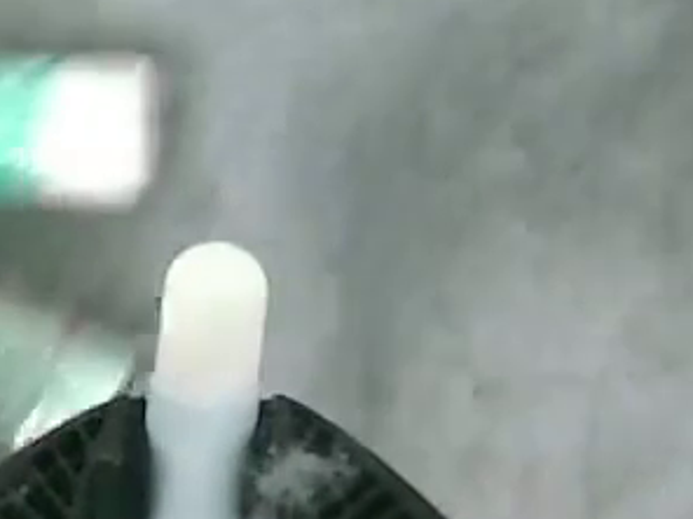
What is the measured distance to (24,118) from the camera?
149 mm

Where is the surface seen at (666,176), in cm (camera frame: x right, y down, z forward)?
(5.0, -1.3, 16.9)

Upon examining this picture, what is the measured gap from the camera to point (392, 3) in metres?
0.164

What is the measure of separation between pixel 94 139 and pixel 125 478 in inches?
2.17

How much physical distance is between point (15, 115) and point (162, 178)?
27mm

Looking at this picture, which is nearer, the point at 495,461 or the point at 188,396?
the point at 188,396

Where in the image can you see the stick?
(207, 312)

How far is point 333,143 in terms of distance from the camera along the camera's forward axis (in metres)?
0.167

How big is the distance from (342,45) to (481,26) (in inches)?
0.84

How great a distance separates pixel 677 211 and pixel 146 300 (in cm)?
8.6

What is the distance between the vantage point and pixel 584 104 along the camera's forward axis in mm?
167

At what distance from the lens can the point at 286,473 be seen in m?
0.119

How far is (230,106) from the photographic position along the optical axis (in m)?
0.166

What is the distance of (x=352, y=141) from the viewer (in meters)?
0.167

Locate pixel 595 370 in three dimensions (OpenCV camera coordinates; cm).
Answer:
(4.0, 1.8, 17.4)

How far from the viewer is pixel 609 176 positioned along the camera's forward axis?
16.9 centimetres

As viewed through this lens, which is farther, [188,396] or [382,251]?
[382,251]
